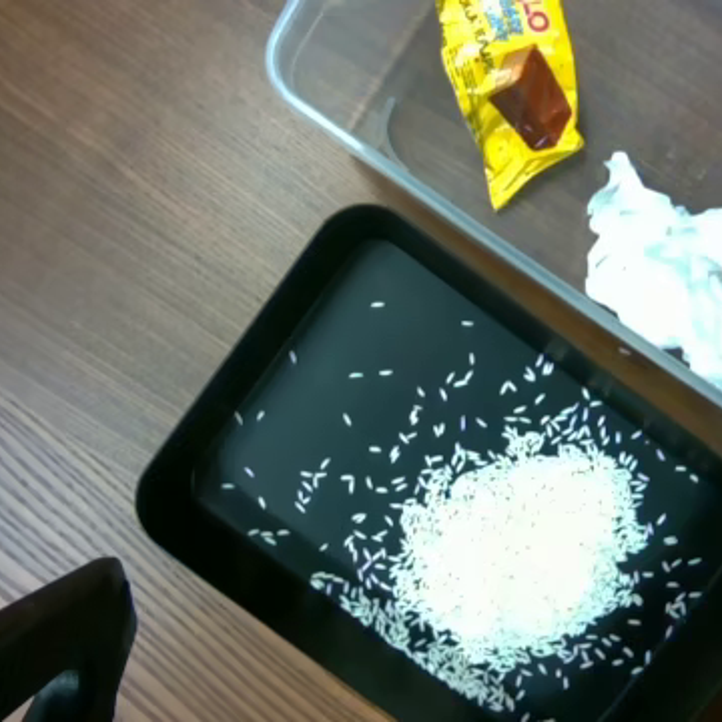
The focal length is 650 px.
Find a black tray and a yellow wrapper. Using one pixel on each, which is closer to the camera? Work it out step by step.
Black tray: pixel (257, 438), depth ≈ 33.5 cm
Yellow wrapper: pixel (494, 29), depth ≈ 27.1 cm
Depths: 27.1 < 33.5
Closer to the camera: yellow wrapper
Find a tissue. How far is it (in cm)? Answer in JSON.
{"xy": [666, 253], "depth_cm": 29.6}
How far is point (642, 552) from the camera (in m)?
0.333
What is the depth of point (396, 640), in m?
0.338
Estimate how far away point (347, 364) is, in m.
0.332
